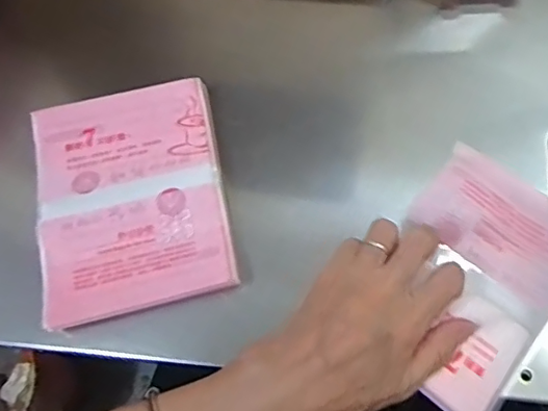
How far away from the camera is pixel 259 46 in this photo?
0.71 meters

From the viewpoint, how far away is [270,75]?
2.428ft

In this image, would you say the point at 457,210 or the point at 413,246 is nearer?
the point at 413,246

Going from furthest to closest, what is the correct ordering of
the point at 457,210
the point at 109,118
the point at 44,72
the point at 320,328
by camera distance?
the point at 44,72, the point at 109,118, the point at 457,210, the point at 320,328

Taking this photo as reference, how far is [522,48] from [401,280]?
23.9 cm

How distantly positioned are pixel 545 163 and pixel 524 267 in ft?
0.28

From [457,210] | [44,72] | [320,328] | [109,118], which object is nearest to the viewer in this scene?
[320,328]

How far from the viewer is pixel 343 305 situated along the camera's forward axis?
0.35m

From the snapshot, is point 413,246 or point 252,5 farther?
point 252,5

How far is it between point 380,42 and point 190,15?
21.7 centimetres

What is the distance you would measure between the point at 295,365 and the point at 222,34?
1.507 ft

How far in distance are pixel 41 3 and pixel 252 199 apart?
1.194 feet

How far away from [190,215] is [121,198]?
1.99 inches

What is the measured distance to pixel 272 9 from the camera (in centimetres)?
68.8

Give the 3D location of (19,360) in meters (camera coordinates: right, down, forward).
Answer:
(-0.402, 0.245, 1.002)

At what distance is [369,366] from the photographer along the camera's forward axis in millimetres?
333

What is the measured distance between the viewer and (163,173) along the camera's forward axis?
1.399 ft

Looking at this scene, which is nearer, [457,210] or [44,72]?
[457,210]

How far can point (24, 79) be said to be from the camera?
2.085 ft

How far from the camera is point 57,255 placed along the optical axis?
1.348ft

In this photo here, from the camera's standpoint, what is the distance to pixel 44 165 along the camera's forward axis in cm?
43.9

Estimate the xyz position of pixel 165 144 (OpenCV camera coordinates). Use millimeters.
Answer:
(-77, -46, 433)

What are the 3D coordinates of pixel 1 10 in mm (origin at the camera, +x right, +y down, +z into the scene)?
(-246, -179, 550)
